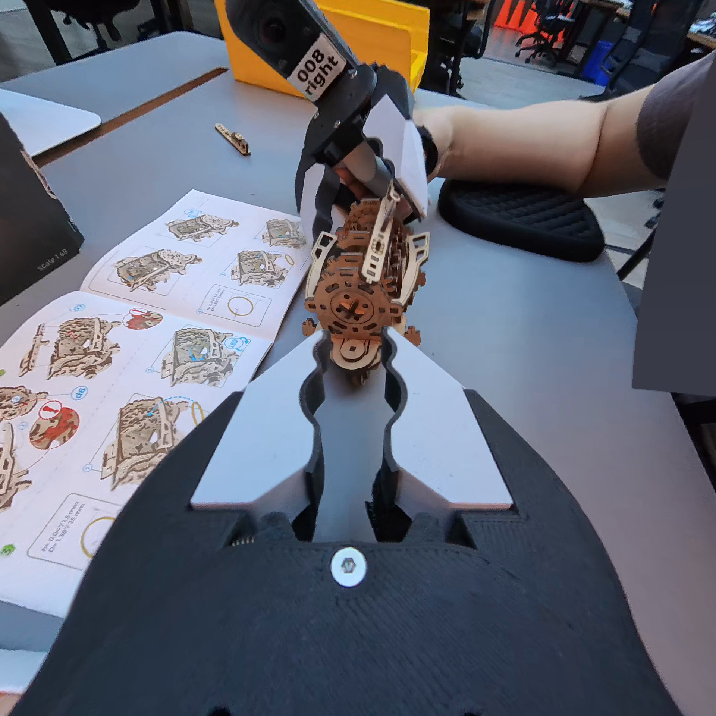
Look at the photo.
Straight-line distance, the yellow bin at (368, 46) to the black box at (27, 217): 17.9 inches.
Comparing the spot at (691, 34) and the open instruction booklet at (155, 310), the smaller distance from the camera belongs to the open instruction booklet at (155, 310).
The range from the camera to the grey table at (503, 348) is 9.3 inches.
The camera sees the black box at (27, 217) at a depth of 7.6 inches.
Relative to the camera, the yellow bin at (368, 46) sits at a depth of 16.0 inches.
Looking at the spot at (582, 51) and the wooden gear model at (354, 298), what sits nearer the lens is the wooden gear model at (354, 298).
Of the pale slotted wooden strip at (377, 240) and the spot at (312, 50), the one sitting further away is the spot at (312, 50).
